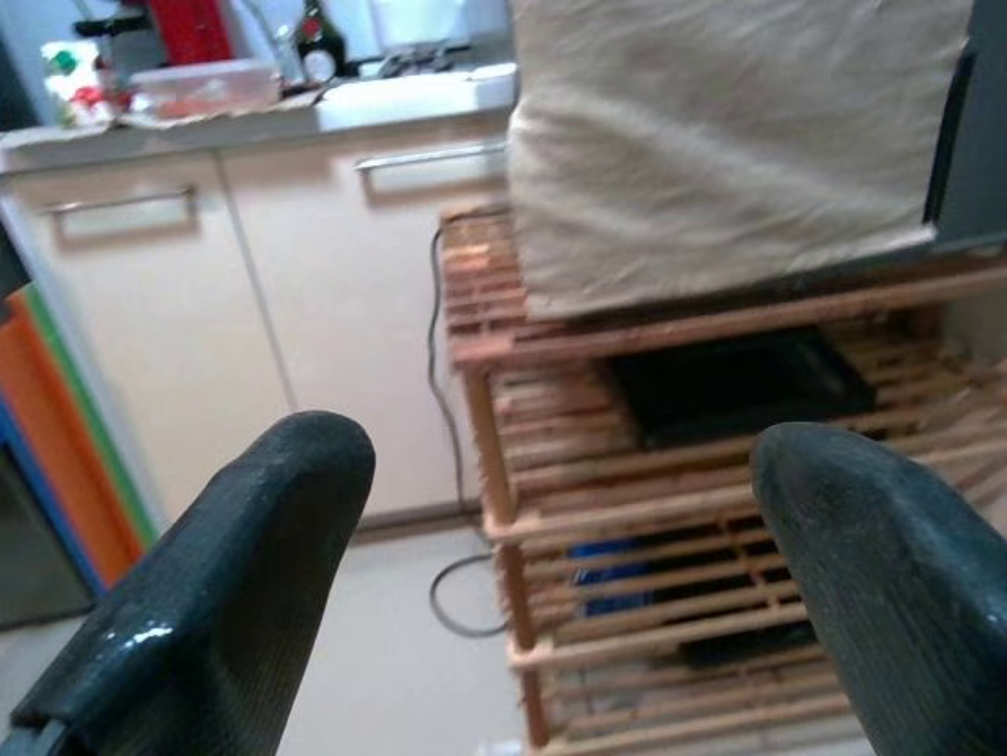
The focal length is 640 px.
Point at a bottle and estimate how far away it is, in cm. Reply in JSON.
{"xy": [320, 40], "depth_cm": 118.5}
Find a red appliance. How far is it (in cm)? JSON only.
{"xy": [191, 24], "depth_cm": 102.5}
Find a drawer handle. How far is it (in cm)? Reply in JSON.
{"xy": [414, 158], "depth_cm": 89.2}
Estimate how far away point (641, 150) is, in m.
0.450
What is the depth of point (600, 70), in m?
0.426
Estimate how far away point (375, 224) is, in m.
0.935
